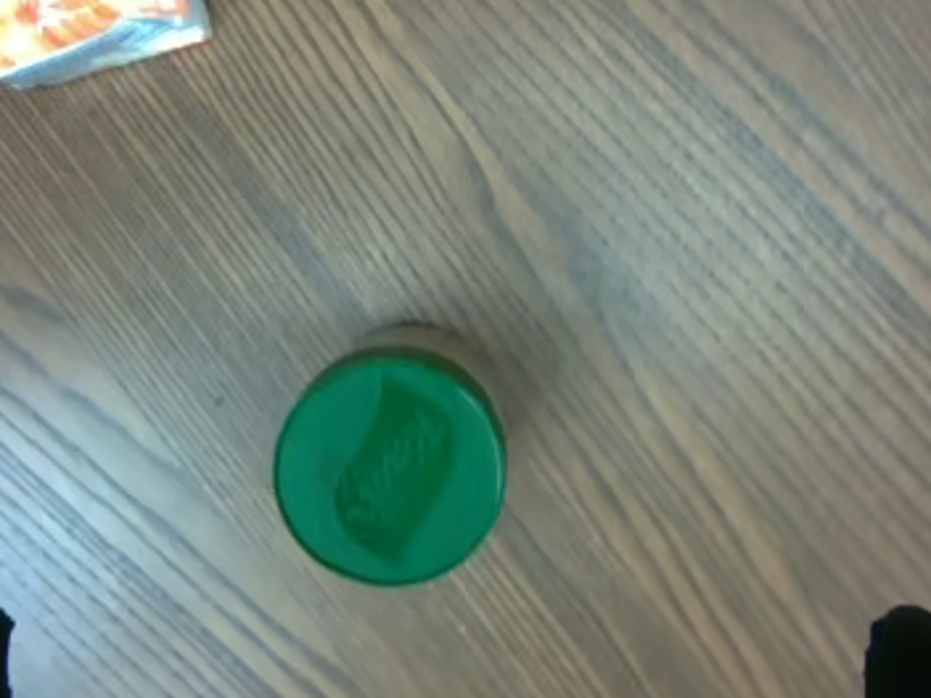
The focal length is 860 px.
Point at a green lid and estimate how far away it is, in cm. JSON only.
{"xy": [392, 445], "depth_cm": 23.6}
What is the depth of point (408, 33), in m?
0.31
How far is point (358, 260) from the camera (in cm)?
31.7
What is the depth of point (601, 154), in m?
0.31
